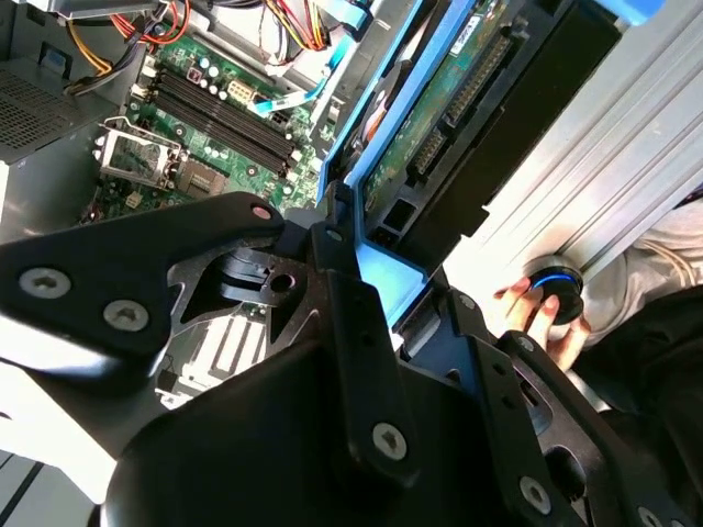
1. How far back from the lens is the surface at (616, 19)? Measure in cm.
9.5 cm
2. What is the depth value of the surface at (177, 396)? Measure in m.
0.390 m
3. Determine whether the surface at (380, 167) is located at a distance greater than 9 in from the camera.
no
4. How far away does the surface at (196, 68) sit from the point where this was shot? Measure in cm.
37.2 cm
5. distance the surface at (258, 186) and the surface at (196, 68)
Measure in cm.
11.7 cm
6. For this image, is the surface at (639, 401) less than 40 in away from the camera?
yes
